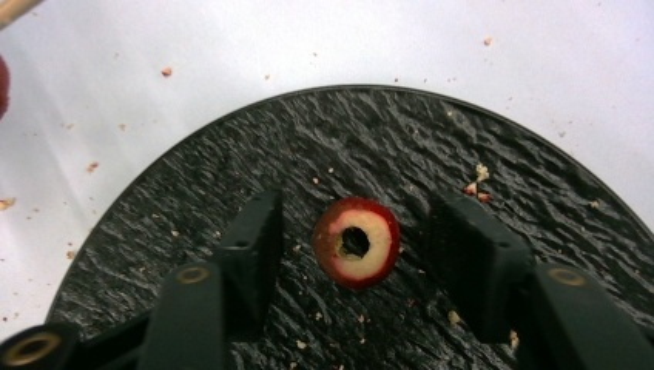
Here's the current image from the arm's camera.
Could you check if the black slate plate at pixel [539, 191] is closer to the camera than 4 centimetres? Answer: no
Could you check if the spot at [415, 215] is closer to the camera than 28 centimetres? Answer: yes
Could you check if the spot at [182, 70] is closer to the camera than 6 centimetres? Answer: no
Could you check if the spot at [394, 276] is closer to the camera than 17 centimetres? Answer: yes
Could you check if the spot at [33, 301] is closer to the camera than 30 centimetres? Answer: yes
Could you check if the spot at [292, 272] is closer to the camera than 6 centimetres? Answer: no
